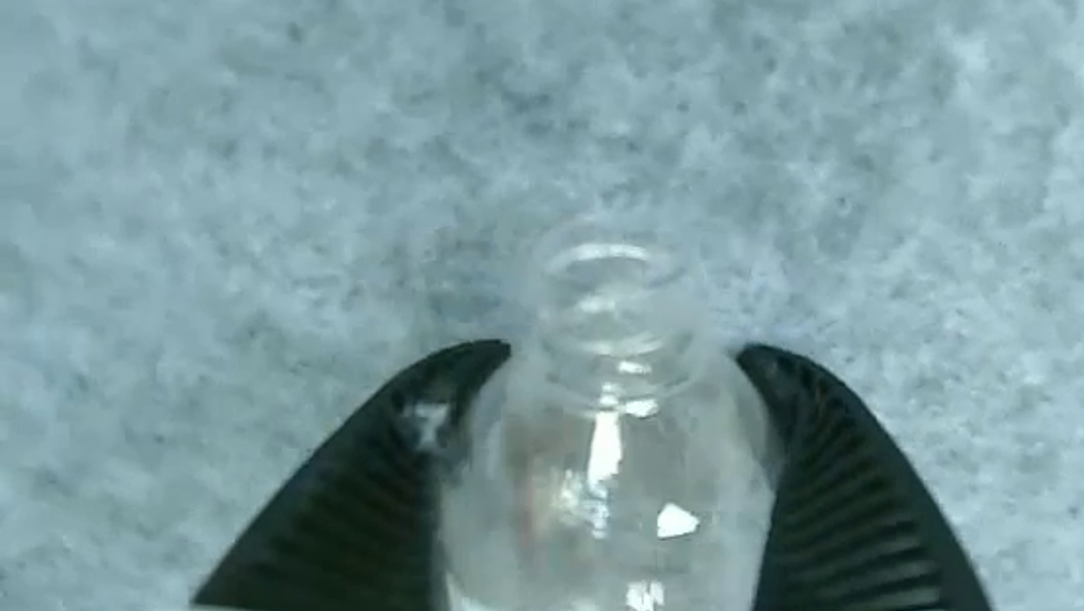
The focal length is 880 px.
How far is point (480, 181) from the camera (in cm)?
10.9
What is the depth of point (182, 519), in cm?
14.5
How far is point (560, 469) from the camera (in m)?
0.105
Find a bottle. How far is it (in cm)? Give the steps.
Pixel: (611, 490)
Opposite edges: (464, 443), (777, 443)
Size in pixels = 777 - 464 = 313 px
Real size ~ 3.7 cm
Distance = focal length * real size / size in pixels = 880 * 3.7 / 313 = 10.4 cm
